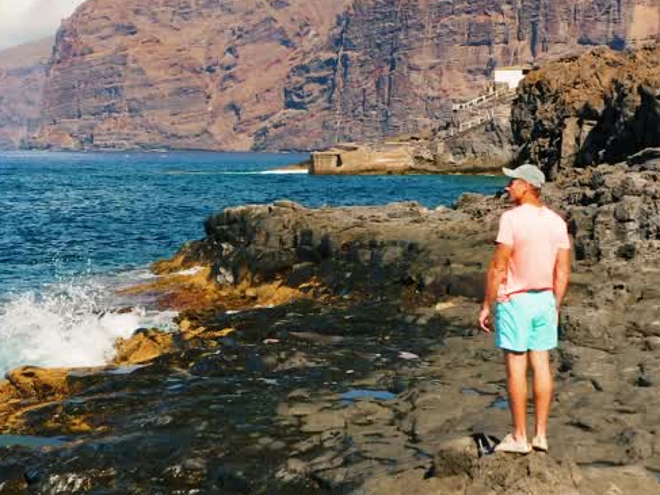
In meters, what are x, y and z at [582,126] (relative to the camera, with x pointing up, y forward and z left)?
(7.90, 62.00, -16.46)

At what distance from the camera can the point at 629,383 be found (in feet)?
38.1

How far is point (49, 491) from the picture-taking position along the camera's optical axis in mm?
9823

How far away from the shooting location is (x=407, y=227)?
25.4 metres

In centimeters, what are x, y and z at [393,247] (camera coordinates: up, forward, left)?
(1, 2297, -153)

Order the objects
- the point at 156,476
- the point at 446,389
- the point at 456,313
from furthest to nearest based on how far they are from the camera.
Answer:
the point at 456,313, the point at 446,389, the point at 156,476

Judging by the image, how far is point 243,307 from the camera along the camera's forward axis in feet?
72.8

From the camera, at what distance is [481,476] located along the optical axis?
6.81m

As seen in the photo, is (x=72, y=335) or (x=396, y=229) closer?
(x=72, y=335)

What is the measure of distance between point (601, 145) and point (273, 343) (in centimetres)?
4053

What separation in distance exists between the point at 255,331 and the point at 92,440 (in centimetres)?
680

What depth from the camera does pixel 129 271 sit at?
104ft

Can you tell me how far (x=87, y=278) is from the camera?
1194 inches

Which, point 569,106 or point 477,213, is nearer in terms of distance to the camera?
point 477,213

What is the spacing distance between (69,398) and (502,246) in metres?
8.26

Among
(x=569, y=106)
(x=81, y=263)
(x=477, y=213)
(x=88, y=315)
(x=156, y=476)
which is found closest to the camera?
(x=156, y=476)

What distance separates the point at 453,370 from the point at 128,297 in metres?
14.2

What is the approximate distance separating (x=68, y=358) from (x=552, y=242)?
1322 cm

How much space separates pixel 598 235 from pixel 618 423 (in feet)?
39.3

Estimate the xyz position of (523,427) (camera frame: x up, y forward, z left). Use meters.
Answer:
(-1.37, 7.32, -1.47)

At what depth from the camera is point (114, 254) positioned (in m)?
37.2

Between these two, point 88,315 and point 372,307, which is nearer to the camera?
point 372,307

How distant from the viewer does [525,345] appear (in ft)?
24.5
